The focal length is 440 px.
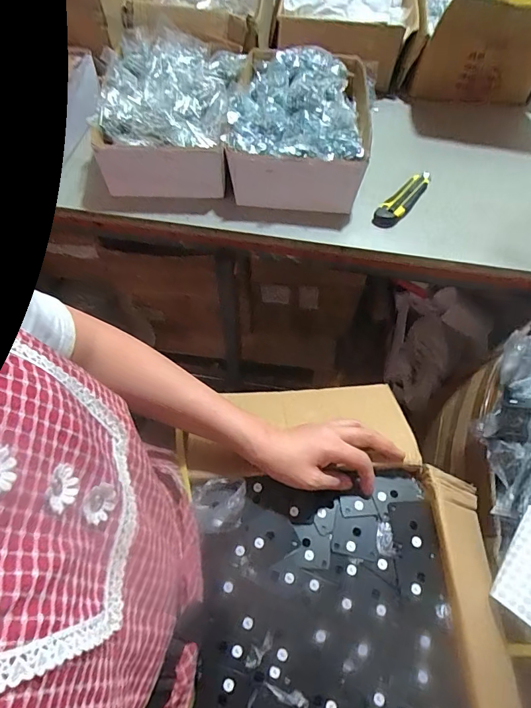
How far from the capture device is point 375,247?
734mm

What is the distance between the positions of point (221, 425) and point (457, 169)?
0.683m

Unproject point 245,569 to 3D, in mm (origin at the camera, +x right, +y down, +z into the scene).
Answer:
(-23, 243, 498)

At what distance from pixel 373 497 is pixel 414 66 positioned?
89.3 centimetres

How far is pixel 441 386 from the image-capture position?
1.092 meters

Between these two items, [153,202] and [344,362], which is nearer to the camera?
[153,202]

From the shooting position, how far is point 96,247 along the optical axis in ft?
3.584

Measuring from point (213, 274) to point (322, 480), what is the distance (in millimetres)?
688

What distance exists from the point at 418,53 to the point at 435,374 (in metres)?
0.708

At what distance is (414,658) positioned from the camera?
46.3cm

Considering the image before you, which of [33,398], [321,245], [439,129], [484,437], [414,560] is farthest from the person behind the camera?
[439,129]

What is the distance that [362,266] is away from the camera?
785mm

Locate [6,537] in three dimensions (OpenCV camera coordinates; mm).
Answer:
(-134, 95, 230)

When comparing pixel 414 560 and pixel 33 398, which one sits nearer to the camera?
pixel 33 398

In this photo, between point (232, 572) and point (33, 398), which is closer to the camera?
point (33, 398)

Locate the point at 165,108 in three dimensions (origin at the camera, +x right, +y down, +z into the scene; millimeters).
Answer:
(-162, -398, 715)

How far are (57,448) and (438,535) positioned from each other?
441 millimetres

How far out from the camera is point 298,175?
70.5 centimetres

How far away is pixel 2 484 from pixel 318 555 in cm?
37.4

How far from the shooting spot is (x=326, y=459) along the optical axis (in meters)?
0.492

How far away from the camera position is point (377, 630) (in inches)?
18.67

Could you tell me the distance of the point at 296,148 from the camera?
0.686m

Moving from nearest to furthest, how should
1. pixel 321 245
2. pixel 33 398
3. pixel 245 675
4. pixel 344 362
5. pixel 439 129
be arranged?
pixel 33 398
pixel 245 675
pixel 321 245
pixel 439 129
pixel 344 362
